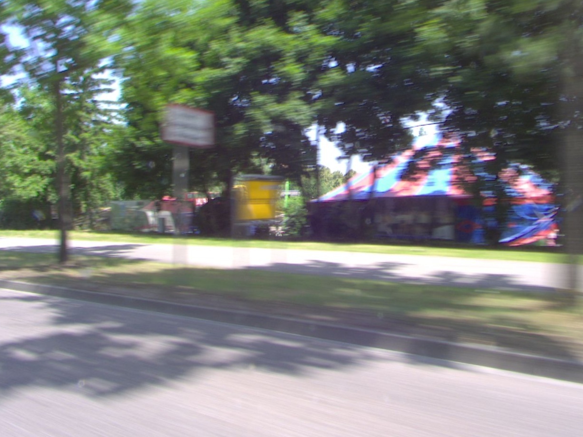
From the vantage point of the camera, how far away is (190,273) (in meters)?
9.25

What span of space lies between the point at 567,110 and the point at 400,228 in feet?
48.3

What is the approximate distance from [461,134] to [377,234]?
6.43 m

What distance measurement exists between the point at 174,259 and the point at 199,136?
179 inches

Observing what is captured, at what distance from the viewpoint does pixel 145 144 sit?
2084 centimetres

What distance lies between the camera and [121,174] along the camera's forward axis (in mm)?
23226

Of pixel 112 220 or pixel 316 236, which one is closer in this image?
pixel 316 236

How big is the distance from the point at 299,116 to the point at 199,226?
505 inches

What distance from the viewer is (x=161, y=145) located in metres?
21.1

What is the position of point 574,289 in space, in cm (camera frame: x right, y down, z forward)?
(312, 75, 497)

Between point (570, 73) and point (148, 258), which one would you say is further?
point (148, 258)

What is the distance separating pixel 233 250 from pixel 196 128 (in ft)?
18.1

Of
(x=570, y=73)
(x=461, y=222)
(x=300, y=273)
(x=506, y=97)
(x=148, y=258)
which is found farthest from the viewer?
(x=461, y=222)

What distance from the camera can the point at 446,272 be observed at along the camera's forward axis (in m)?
8.62

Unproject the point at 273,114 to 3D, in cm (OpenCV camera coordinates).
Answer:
(-59, -334, 1540)

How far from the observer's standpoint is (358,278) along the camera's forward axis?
830cm

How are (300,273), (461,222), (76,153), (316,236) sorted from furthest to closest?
(76,153)
(316,236)
(461,222)
(300,273)

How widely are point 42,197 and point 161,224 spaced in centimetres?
1252

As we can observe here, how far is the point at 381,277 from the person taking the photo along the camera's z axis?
27.5 feet

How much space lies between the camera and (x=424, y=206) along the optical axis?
62.1 ft

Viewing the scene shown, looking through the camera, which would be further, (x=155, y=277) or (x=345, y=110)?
(x=345, y=110)

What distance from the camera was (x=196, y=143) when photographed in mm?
7810

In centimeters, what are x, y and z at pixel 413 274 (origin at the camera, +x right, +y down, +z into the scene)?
(228, 100, 857)
